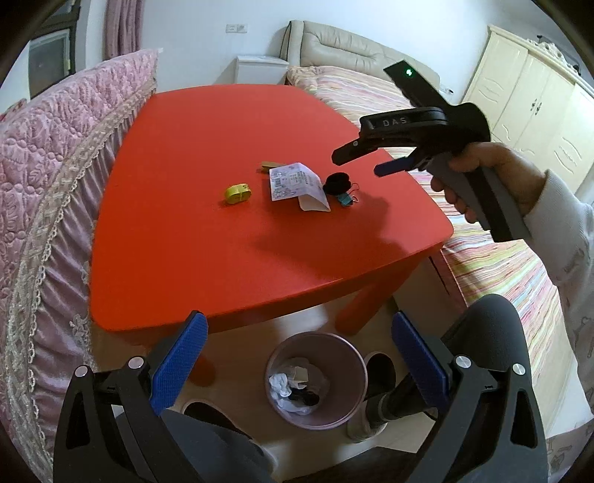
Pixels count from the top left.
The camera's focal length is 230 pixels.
Question: Tell me the distance from the viewpoint to point (x=180, y=263). [millimeters] Tell me briefly.
Answer: I'd say 195 millimetres.

Question: I'd like the distance from the camera to point (x=204, y=106). [millimeters] Tell me briefly.
Answer: Approximately 432 millimetres.

Question: From point (x=180, y=263), how far is point (x=379, y=331), in millimeters? Tell me briefly.
Answer: approx 658 millimetres

Question: How far is point (x=253, y=308) from point (x=233, y=155), in millimeters? Tell me briefly.
Answer: approx 236 millimetres

Question: How long would a straight line from point (x=204, y=106) to point (x=196, y=76) be, in millimeters? Tell me briefly.
Answer: Approximately 1466 millimetres.

